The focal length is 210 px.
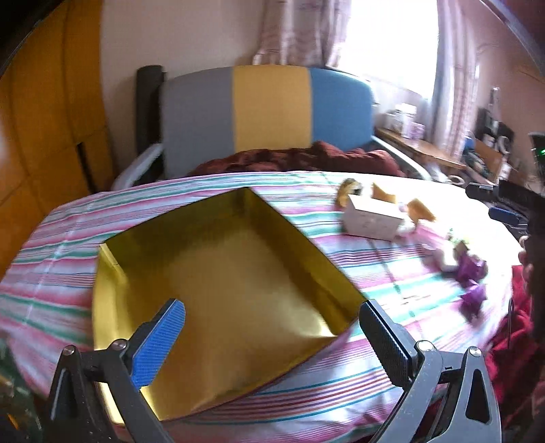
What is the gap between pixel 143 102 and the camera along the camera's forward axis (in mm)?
787

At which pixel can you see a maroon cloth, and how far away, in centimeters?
[296, 158], 84.0 centimeters

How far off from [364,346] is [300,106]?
1.017 metres

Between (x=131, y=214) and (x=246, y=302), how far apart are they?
342 mm

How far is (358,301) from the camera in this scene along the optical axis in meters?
0.202

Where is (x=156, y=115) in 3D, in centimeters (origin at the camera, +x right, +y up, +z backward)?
(-60.5, 65.5, -84.5)

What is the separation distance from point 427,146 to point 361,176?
1.092 m

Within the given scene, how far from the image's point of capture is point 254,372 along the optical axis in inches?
7.14

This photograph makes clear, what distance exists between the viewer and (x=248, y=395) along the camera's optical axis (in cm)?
15.3

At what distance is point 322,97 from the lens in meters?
0.853

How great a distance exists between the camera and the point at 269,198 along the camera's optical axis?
422 millimetres

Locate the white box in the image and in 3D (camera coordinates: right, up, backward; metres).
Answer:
[373,218], at (0.166, 0.033, -0.309)

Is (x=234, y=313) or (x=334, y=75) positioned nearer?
(x=234, y=313)

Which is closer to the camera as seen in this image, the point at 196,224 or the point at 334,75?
the point at 196,224

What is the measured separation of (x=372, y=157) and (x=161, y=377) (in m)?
0.769

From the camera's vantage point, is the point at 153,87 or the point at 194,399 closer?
the point at 194,399

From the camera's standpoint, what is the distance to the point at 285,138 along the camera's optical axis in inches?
36.87

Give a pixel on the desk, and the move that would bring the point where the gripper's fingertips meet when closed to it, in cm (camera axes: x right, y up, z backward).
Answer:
[375, 273], offset (15.2, -1.5, -14.6)

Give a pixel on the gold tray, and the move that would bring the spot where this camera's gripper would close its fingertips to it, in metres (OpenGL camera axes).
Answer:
[238, 283], offset (-0.042, -0.023, -0.136)

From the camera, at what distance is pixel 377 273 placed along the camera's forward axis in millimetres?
276

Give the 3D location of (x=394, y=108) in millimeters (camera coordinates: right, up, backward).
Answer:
(927, 979, -1141)
